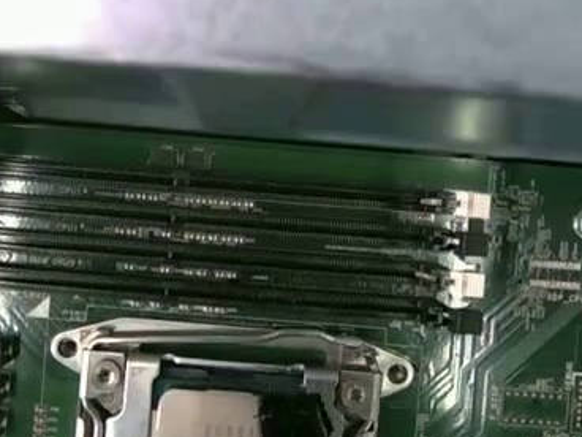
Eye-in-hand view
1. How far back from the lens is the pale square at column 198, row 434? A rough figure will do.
Somewhere near 17 cm.
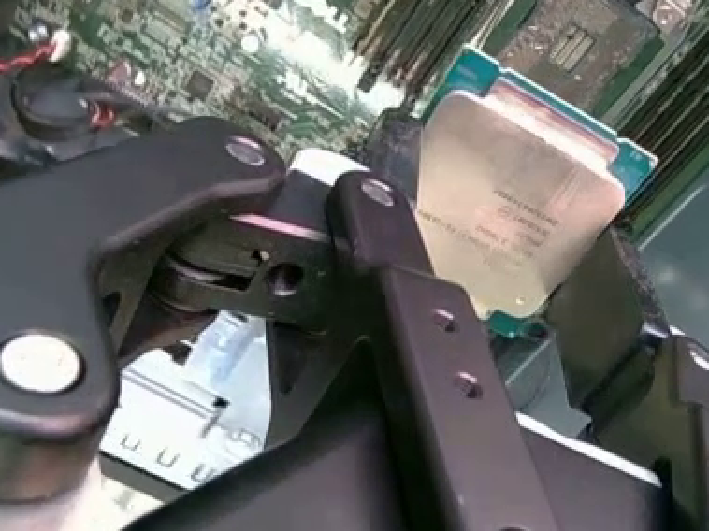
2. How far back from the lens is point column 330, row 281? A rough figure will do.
Somewhere near 11 cm.
